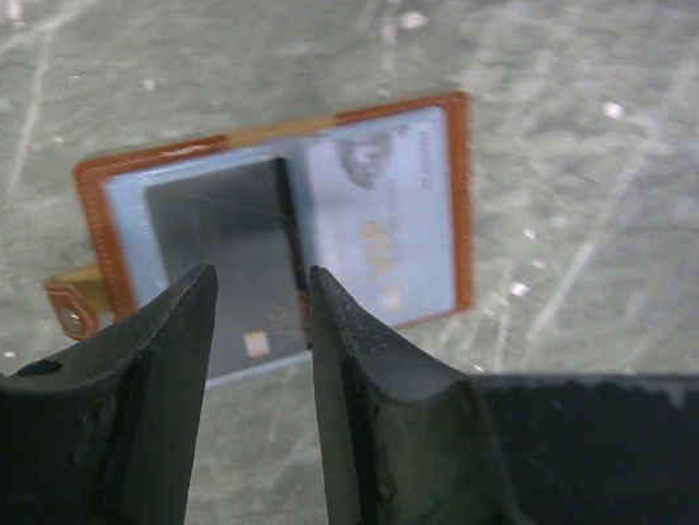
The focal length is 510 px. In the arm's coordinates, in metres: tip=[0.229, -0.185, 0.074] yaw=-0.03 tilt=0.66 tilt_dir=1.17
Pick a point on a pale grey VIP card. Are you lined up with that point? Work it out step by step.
Pale grey VIP card: pixel (380, 216)
Spot straight below the gripper: (249, 228)
Gap right in the image ≈ 0.056 m
Gap up in the image ≈ 0.001 m
Image right, in the arm's axes = (cos(yaw), sin(yaw)) = (cos(-0.03), sin(-0.03)) = (1.000, -0.030)
Image up, in the arm's axes = (-sin(yaw), cos(yaw)) = (0.030, 1.000)
Move = gap right · image right + gap up · image up = 0.056 · (1.000, -0.030) + 0.001 · (0.030, 1.000) = (0.056, -0.001) m
New position = tip + move = (0.229, -0.185) + (0.056, -0.001) = (0.285, -0.186) m
Length of the move = √(0.056² + (-0.001)²) = 0.056 m
Lined up (within 0.02 m)? 0.056 ≥ 0.02, so no
